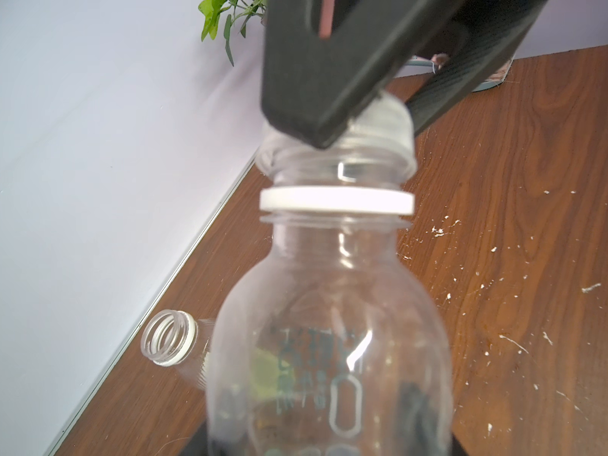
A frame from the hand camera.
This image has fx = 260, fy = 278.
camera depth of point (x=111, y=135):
17.7 inches.
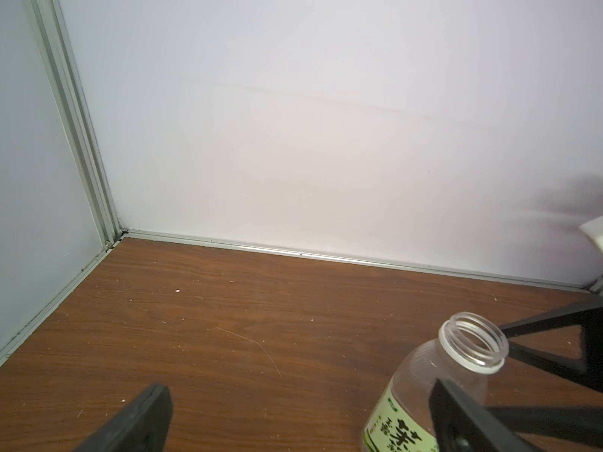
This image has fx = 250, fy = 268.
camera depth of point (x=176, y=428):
10.1 inches.
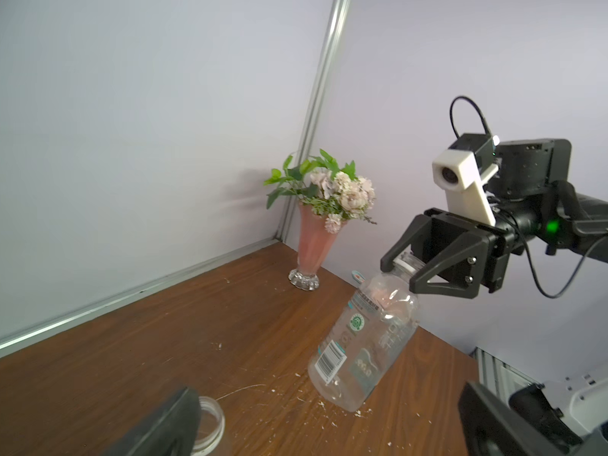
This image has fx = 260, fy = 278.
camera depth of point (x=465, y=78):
23.1 inches.
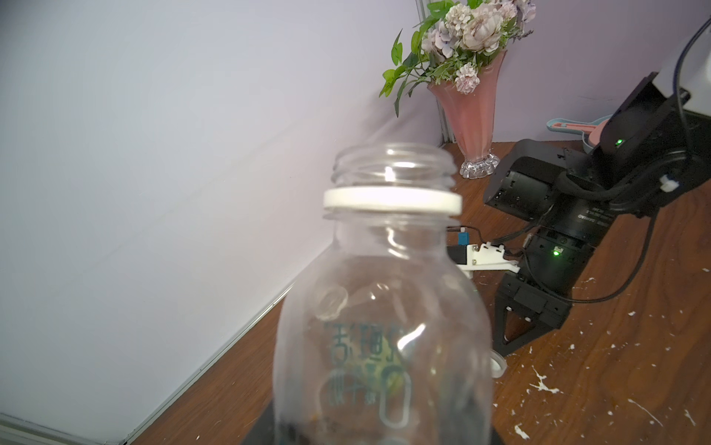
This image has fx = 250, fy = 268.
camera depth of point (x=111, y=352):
18.9 inches.
